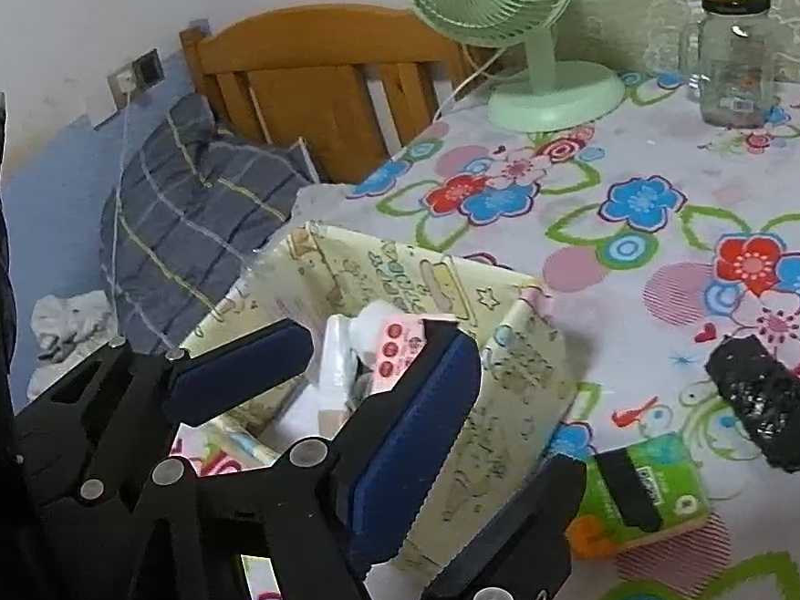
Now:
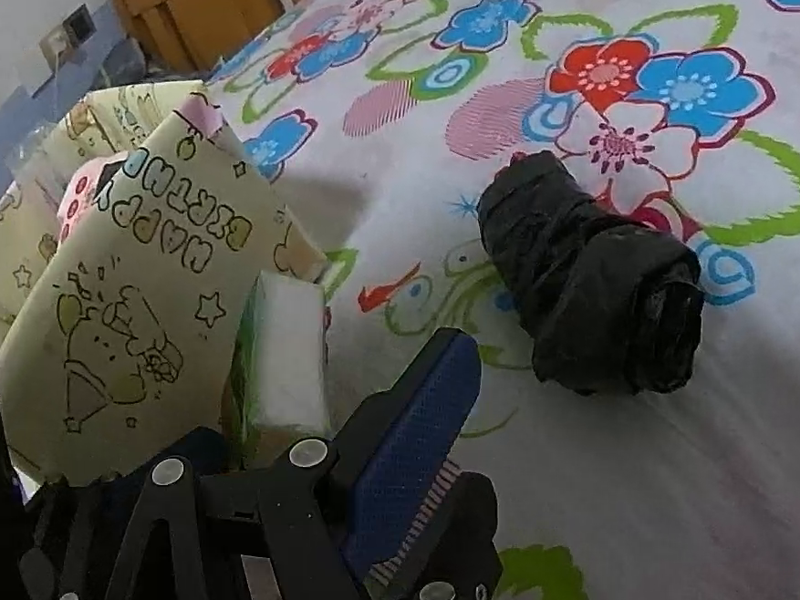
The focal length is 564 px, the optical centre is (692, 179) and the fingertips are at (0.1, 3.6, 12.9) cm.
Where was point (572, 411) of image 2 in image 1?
[783, 482]
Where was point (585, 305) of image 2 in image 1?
out of view
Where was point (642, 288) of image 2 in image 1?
out of view
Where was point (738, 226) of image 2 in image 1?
out of view
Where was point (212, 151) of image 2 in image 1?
[542, 325]
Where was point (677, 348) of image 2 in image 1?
out of view
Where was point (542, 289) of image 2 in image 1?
[770, 419]
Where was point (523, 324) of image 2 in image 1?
[750, 436]
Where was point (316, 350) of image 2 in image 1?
[588, 451]
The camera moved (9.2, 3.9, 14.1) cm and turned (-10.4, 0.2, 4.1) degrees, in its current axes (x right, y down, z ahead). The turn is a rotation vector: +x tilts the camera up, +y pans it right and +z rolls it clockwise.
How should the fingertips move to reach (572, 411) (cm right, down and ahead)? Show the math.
Same point in image 1: (783, 482)
Lens distortion: too large to triangulate
Estimated depth ≈ 15.3 cm
Right of the camera ≈ -3.5 cm
Down from the camera ≈ 6.8 cm
From the fingertips = (right, down, depth) − fingertips = (-3.5, 6.8, 15.3) − (0.1, 3.6, 12.9) = (-3.6, 3.2, 2.4) cm
Is that point where the fingertips would close? no
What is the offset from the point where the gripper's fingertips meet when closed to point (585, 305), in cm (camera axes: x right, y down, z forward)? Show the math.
Same point in image 1: out of view, so can't triangulate
Estimated depth ≈ 13.8 cm
Right of the camera = (x − centre x) × depth ÷ focal length = (585 − 692) × 13.8 ÷ 564 = -2.6 cm
Down from the camera = (y − centre y) × depth ÷ focal length = (305 − 179) × 13.8 ÷ 564 = 3.1 cm
From the fingertips = (right, down, depth) − fingertips = (-2.6, 3.1, 13.8) − (0.1, 3.6, 12.9) = (-2.7, -0.5, 0.9) cm
Is that point where the fingertips would close? maybe
